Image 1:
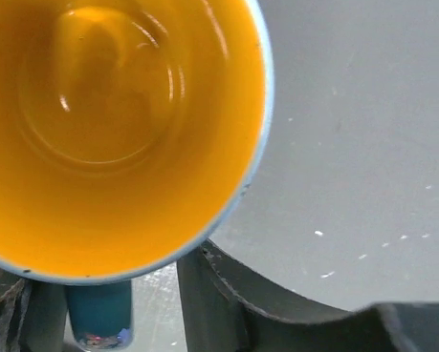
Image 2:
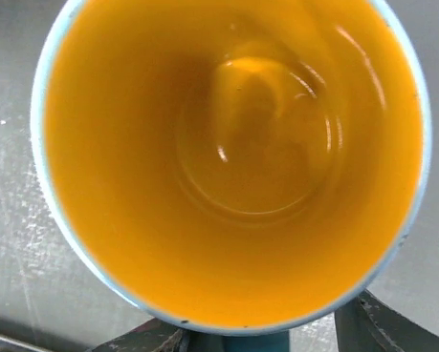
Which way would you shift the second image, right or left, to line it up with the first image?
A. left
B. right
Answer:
A.
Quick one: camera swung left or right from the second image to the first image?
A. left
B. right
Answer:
B.
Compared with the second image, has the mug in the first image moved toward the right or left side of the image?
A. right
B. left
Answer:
B.
